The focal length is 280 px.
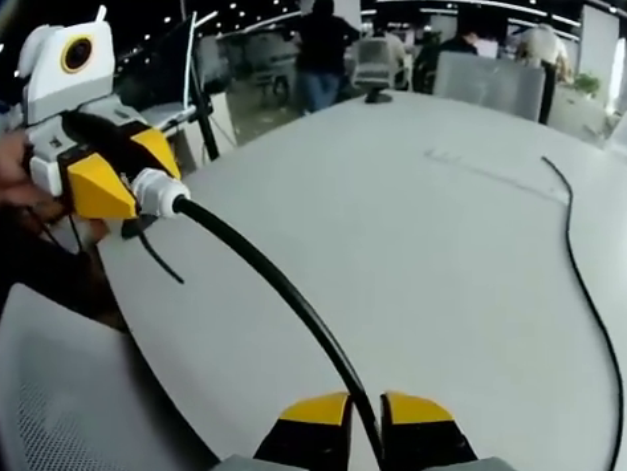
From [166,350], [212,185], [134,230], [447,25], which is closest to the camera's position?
[166,350]

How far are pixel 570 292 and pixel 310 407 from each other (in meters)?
0.334

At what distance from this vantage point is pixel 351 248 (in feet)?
1.121

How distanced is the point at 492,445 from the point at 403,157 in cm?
50.6

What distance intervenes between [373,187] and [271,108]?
13.845ft

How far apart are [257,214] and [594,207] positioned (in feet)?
2.054

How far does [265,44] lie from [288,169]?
499.4 cm

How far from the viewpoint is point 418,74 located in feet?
7.350

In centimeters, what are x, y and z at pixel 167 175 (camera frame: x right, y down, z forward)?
(-7.4, -3.1, 12.6)

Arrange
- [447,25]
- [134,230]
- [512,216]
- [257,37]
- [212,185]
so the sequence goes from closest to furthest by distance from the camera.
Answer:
[512,216] < [134,230] < [212,185] < [447,25] < [257,37]

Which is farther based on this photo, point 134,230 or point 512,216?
point 134,230

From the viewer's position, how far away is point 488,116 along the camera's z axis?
76.0cm

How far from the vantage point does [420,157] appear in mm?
521

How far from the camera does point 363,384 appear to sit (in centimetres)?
20.9

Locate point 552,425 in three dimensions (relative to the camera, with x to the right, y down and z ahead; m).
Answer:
(0.195, 0.159, 0.129)

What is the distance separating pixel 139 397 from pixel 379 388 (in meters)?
0.257

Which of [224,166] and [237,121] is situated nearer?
[224,166]

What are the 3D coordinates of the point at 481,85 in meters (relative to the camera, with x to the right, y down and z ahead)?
(0.630, -0.615, 0.847)

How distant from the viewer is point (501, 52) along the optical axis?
230.7cm

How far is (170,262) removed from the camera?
382mm

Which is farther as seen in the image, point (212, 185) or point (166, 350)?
point (212, 185)

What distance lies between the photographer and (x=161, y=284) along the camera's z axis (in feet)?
1.141

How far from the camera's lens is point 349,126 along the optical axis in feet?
2.344
